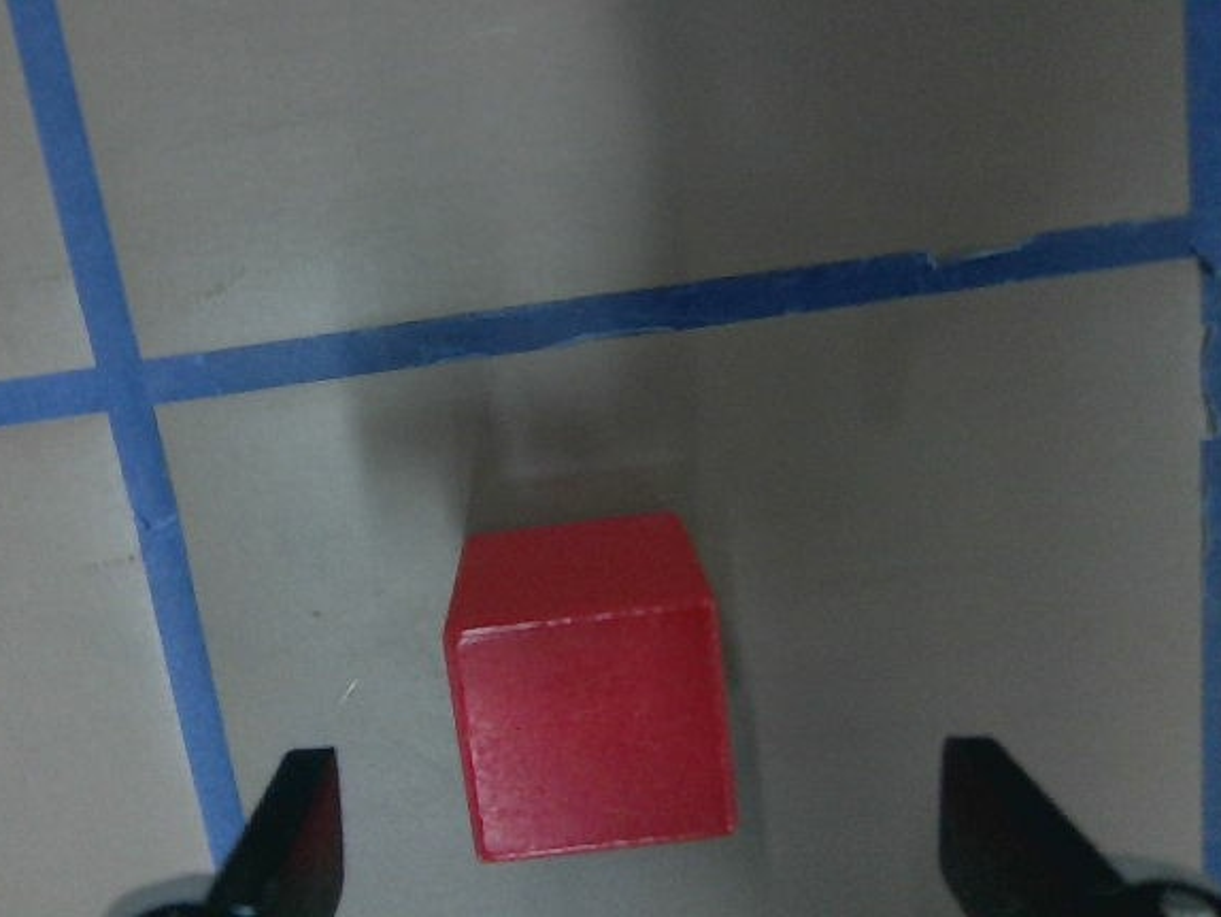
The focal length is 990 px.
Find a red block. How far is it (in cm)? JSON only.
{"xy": [594, 694], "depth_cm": 17.8}
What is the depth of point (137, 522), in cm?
21.7
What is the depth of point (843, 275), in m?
0.208
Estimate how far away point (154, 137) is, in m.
0.201
